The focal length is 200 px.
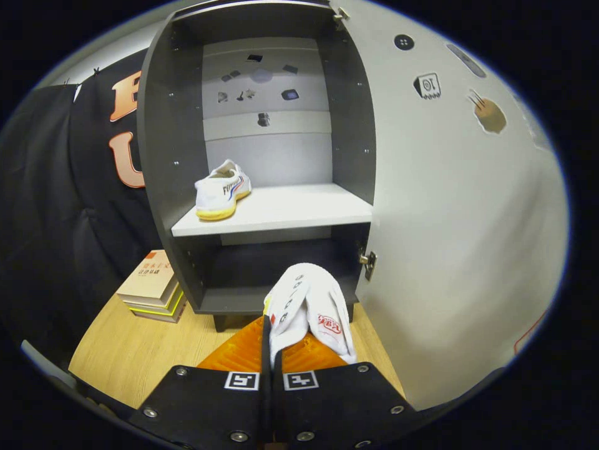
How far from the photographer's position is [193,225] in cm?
27.4

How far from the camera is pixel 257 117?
455 mm

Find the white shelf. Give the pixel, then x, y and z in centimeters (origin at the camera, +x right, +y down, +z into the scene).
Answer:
(299, 212), at (0.1, -2.3, 32.2)

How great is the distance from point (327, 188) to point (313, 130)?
0.187 m

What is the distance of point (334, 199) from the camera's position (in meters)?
0.394

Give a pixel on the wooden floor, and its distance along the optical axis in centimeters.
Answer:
[136,350], 27.4 centimeters

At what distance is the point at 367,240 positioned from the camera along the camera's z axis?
1.131 ft

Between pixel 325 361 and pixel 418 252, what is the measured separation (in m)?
0.193

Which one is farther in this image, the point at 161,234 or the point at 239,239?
the point at 239,239

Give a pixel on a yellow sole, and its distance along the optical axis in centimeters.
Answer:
(217, 214), 27.9 centimeters

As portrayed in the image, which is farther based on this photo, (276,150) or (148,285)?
(276,150)

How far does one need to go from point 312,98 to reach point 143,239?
878 mm

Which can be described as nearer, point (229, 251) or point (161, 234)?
point (161, 234)

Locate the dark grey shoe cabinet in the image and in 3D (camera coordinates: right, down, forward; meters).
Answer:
[162,155], at (-0.204, -0.126, 0.245)

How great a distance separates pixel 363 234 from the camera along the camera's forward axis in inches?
14.35

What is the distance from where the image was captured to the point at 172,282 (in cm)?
41.1

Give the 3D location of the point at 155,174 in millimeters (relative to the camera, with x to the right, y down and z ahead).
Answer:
(-198, -85, 228)

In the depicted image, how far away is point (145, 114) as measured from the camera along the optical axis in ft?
0.591

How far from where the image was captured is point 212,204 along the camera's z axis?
278 mm

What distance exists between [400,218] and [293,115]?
1.345 feet

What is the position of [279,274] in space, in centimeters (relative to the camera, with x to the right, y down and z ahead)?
(-4.2, 12.3, 42.7)
